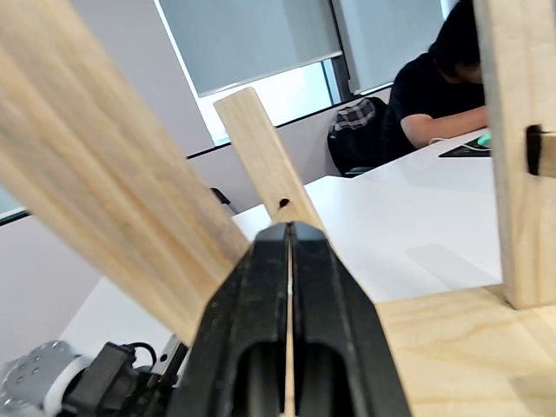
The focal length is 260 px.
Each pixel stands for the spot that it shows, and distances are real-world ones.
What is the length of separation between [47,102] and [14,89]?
1.0 cm

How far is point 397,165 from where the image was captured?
0.740 metres

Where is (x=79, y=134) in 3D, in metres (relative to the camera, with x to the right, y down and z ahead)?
(-0.077, -0.034, 0.101)

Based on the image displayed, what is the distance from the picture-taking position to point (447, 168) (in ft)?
1.888

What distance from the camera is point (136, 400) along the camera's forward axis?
19.4 cm

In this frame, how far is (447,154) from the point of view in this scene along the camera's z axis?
68.1 cm

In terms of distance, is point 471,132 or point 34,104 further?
point 471,132

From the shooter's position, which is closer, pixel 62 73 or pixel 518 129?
pixel 62 73

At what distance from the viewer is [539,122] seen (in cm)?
13.5

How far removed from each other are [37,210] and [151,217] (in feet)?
0.135

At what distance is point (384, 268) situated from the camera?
319 millimetres

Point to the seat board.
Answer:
(452, 348)

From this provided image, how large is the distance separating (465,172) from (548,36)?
46.7cm

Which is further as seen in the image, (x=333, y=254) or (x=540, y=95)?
(x=540, y=95)

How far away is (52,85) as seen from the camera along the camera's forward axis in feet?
0.318

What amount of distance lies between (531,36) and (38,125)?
8.58 inches

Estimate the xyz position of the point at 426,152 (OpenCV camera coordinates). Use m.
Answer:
(0.424, -0.205, 0.773)

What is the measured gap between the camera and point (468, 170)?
52.7cm
